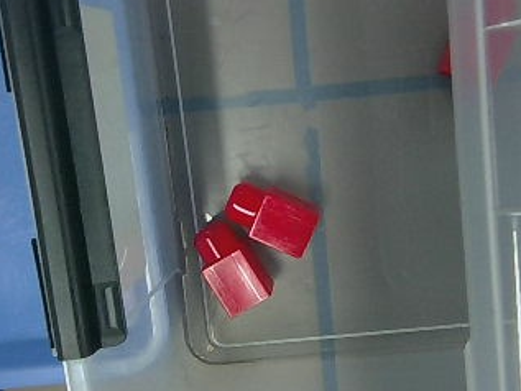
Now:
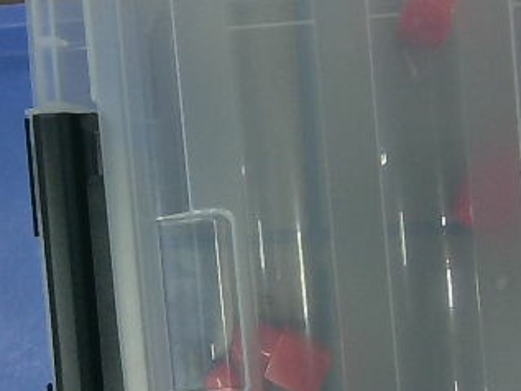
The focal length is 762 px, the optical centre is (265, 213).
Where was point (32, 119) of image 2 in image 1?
out of view
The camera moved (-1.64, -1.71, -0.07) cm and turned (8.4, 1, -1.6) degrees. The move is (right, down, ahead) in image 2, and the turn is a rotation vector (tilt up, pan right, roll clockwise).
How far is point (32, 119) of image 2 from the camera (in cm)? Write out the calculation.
Same point in image 1: out of view, so can't triangulate
Depth ≈ 32.7 cm
